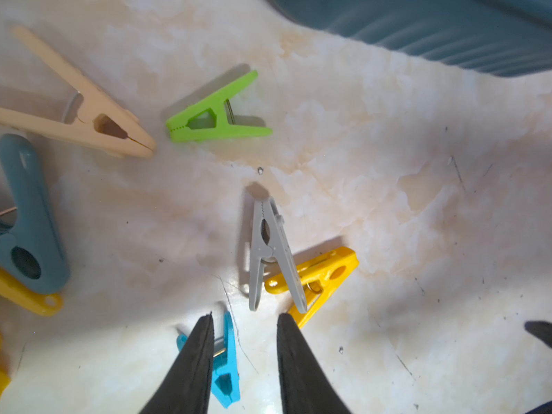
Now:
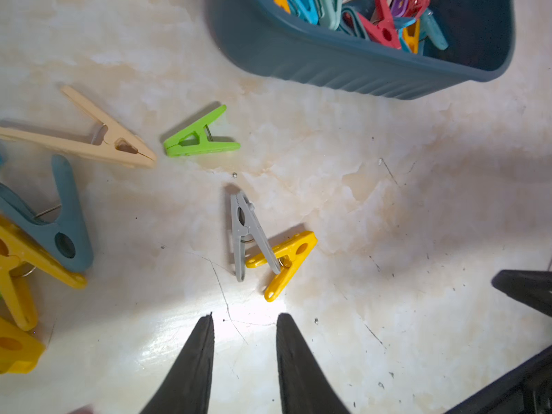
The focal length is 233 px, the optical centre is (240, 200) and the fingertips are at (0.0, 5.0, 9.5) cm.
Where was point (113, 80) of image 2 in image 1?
[97, 22]
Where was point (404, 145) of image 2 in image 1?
[485, 140]
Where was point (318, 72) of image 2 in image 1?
[396, 29]
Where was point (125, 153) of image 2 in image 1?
[108, 136]
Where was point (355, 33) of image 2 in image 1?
out of view
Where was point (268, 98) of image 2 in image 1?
[317, 64]
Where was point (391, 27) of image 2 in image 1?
out of view
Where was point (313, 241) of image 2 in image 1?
[353, 264]
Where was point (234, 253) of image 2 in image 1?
[250, 272]
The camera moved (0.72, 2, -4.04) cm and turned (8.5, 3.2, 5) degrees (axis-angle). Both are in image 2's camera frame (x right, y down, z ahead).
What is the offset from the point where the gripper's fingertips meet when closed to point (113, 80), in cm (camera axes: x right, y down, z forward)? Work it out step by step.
Match in image 1: (97, 22)
Lens distortion: small
Corrected for the turn = (97, 22) rotated by (-8.5, -3.2, -5) degrees = (80, 79)
Shift in x = 80 − 113 = -33 px
Pixels from centre = 80 − 240 = -160 px
Depth = (focal length × move right − pixels from centre × move ahead) ÷ shift = (233 × 0.72 − (-160) × (-4.04)) ÷ (-33) = (167.76 − 646.4) ÷ (-33) = -478.64 ÷ (-33) = 14.5 cm
Right of the camera ≈ -7.9 cm
Down from the camera ≈ -7.1 cm
From the fingertips = (right, down, depth) − fingertips = (-7.9, -7.1, 14.5) − (0.0, 5.0, 9.5) = (-7.9, -12.1, 5.0) cm
Between the fingers? no
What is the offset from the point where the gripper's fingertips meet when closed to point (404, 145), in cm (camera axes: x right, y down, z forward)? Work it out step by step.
Match in image 1: (485, 140)
Lens distortion: small
Corrected for the turn = (485, 140) rotated by (-8.5, -3.2, -5) degrees = (448, 159)
Shift in x = 448 − 404 = 44 px
Pixels from centre = 448 − 240 = 208 px
Depth = (focal length × move right − pixels from centre × move ahead) ÷ shift = (233 × 0.72 − 208 × (-4.04)) ÷ 44 = (167.76 − (-840.32)) ÷ 44 = 1008.08 ÷ 44 = 22.9 cm
Right of the camera ≈ 16.2 cm
Down from the camera ≈ -5.1 cm
From the fingertips = (right, down, depth) − fingertips = (16.2, -5.1, 22.9) − (0.0, 5.0, 9.5) = (16.2, -10.1, 13.4) cm
Between the fingers? no
